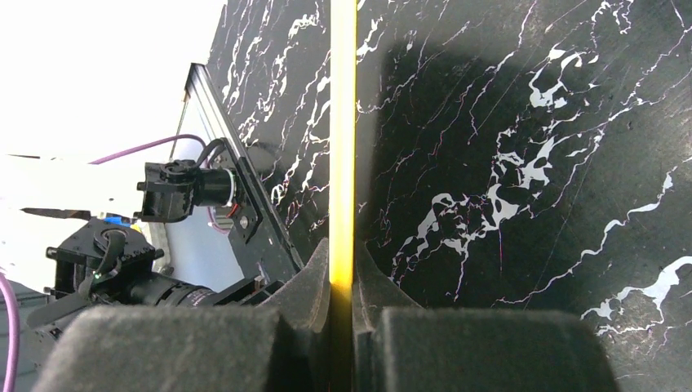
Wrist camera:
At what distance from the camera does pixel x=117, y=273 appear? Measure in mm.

322 mm

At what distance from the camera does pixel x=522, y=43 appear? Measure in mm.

255 mm

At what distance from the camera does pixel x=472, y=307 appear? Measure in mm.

286 mm

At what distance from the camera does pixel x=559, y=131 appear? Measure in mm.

238 mm

